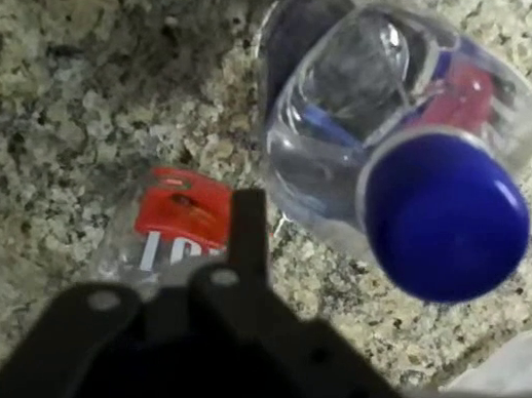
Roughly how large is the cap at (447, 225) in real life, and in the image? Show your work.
Physical size ≈ 3.6 cm
Opposite edges: (390, 139), (490, 289)
Size in the image = √((490 − 390)² + (289 − 139)²) = 180 px
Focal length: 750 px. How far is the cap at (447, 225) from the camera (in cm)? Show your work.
Depth = focal length × physical size ÷ size in the image = 750 × 3.6 ÷ 180 = 15.0 cm
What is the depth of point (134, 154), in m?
0.323
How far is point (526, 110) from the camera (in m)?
0.198
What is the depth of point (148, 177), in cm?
30.2
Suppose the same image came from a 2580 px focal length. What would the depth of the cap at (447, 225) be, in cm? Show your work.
Depth = focal length × physical size ÷ size in the image = 2580 × 3.6 ÷ 180 = 51.6 cm
